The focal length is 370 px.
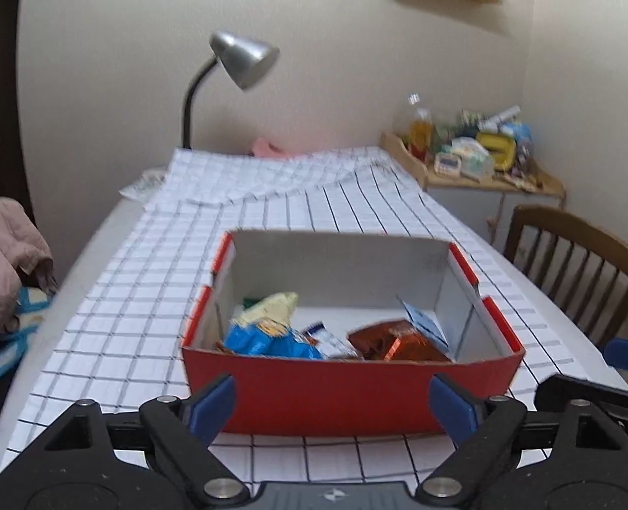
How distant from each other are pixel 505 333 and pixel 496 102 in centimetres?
128.2

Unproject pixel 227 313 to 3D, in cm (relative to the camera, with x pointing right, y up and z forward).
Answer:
(-10.3, -6.8, 43.2)

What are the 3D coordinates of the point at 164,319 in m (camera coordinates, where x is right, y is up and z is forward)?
(-0.196, -0.081, 0.456)

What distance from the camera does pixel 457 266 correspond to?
16.60 inches

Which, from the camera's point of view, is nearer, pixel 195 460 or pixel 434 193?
pixel 195 460

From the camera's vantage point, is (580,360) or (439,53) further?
(439,53)

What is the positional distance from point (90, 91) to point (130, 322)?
94.7cm

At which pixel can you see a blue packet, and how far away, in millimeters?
(262, 344), 274 millimeters

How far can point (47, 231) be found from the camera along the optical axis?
3.701 feet

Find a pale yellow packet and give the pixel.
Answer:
(272, 308)

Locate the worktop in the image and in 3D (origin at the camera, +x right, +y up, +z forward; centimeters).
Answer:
(102, 235), at (-42.7, 4.7, 66.9)

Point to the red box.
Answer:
[351,395]

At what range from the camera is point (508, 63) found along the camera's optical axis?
3.877 feet

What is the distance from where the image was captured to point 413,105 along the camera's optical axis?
3.637 feet

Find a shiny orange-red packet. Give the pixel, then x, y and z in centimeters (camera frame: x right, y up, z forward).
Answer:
(392,344), at (7.7, -8.7, 35.5)

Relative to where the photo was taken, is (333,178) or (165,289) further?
(333,178)

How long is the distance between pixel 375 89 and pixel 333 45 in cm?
21.1

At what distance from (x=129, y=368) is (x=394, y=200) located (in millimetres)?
721

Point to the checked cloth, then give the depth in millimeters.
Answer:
[138, 316], 455 millimeters

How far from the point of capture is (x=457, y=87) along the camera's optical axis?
120.5 centimetres

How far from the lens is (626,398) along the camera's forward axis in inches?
3.22

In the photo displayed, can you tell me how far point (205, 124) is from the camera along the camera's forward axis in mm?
1121

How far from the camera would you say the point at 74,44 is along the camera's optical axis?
2.867ft
